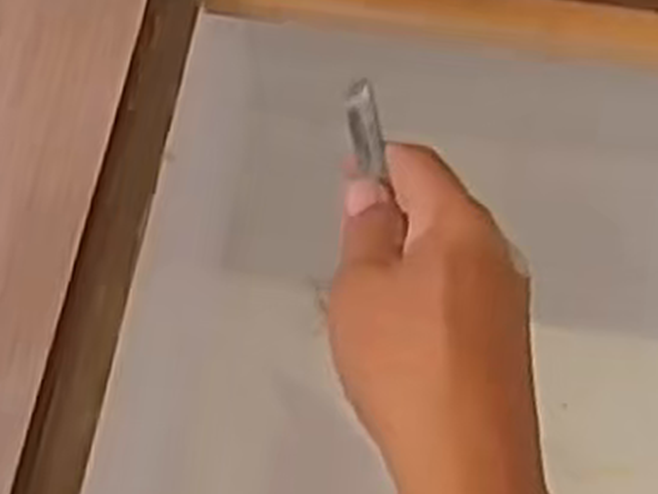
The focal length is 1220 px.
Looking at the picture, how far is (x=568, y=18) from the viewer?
0.511 meters

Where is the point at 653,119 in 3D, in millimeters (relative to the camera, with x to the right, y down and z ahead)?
(191, -75, 709)

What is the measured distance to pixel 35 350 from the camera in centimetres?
43.2

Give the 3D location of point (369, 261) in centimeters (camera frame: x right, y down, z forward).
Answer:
(1.5, 0.5, 44.0)

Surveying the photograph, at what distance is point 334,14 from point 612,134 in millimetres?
272

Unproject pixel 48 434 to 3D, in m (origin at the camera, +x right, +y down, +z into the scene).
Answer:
(-0.097, 0.065, 0.437)

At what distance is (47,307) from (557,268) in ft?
1.259

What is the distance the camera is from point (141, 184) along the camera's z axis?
47.2 cm

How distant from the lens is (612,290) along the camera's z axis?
0.725 meters

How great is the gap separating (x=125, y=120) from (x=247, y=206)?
22.5 centimetres

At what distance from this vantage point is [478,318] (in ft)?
1.367

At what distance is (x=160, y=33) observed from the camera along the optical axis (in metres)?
0.498

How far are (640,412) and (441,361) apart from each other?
0.341 meters

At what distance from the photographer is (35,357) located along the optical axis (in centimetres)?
43.1

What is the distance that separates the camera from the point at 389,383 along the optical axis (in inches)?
16.14

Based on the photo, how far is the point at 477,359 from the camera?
0.410 m

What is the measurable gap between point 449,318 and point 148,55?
17.5cm
